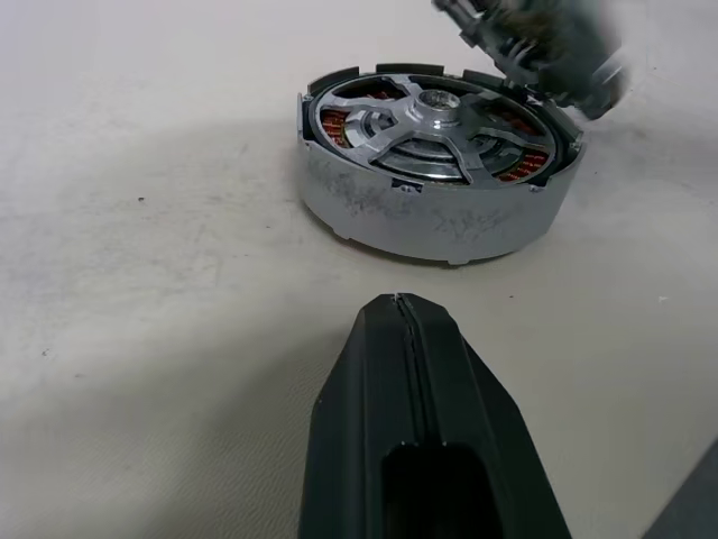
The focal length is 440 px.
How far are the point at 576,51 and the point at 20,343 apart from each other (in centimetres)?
16.9

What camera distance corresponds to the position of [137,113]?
19.3 cm

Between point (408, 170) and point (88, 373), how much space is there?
95 mm

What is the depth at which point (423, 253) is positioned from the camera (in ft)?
0.419

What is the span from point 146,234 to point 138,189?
1.03 inches

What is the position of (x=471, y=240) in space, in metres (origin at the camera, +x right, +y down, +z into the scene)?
(0.033, -0.008, 0.125)

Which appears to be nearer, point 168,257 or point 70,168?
point 168,257

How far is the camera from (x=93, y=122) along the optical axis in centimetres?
18.5

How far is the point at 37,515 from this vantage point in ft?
0.259

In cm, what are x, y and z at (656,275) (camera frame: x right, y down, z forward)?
(9.2, 0.2, 13.4)

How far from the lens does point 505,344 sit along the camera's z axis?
112 mm

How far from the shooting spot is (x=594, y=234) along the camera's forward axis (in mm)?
149

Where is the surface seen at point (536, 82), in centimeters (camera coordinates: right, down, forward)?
(5.7, -6.0, 13.9)

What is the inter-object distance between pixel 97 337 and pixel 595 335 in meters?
0.127

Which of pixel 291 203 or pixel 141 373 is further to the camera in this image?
pixel 291 203

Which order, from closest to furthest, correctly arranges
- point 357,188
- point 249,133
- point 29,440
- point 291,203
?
point 29,440 < point 357,188 < point 291,203 < point 249,133

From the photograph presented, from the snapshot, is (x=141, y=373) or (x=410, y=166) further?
(x=410, y=166)

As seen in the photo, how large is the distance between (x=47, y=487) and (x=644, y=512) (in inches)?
4.51

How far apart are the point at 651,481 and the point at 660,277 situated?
6.8 centimetres

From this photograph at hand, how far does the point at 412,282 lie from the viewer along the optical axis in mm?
127

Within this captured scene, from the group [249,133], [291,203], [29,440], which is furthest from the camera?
[249,133]

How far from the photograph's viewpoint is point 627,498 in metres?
0.086

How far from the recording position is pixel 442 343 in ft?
0.233
